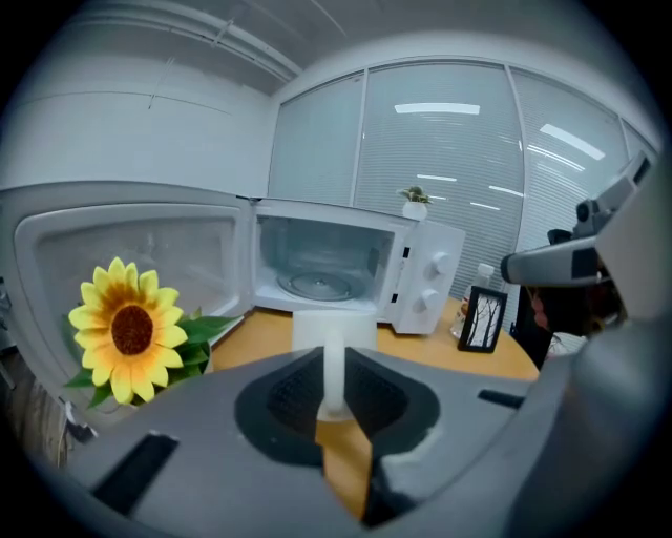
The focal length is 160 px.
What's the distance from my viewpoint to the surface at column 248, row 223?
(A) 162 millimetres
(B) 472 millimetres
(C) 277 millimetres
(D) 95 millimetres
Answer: C
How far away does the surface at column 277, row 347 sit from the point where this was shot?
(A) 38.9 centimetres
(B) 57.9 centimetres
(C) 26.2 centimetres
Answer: C
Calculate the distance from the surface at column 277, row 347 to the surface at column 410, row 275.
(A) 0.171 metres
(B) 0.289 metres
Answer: B
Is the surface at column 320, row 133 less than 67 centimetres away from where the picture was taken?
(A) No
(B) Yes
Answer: A
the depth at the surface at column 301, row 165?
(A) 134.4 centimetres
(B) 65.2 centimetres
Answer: A
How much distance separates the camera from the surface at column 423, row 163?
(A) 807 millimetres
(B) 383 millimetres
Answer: A
